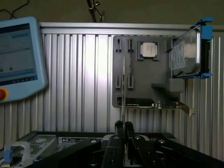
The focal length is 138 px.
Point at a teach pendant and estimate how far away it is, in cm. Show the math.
Location: (17, 55)
Edges: (23, 17), (23, 98)
Size in the image = 98 − 17 = 81 px
Physical size ≈ 22.7 cm
Depth = focal length × physical size / size in the image = 138 × 22.7 / 81 = 38.7 cm
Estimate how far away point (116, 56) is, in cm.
41.2
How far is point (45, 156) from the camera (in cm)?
31.4
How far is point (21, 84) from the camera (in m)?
0.381
